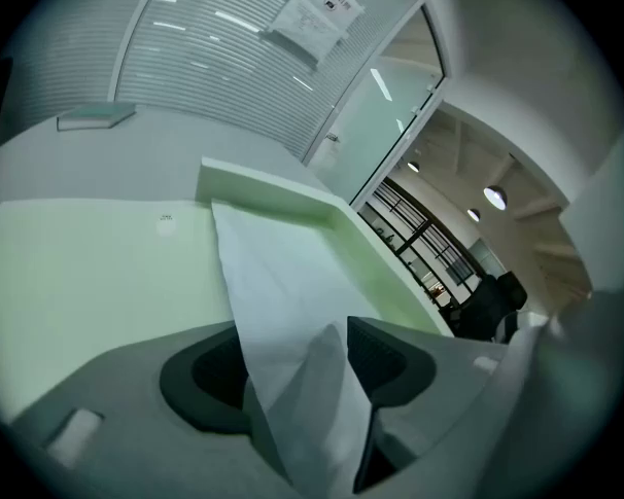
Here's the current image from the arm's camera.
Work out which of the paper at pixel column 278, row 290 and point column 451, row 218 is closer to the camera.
The paper at pixel column 278, row 290.
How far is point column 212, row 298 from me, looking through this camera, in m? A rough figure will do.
Approx. 0.11 m.
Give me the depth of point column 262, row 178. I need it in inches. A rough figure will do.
Approx. 7 in.
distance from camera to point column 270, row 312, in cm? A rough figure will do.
Approx. 13 cm.
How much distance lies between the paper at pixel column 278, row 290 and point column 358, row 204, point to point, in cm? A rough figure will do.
Approx. 195 cm.
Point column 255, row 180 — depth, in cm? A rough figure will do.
Approx. 16 cm.
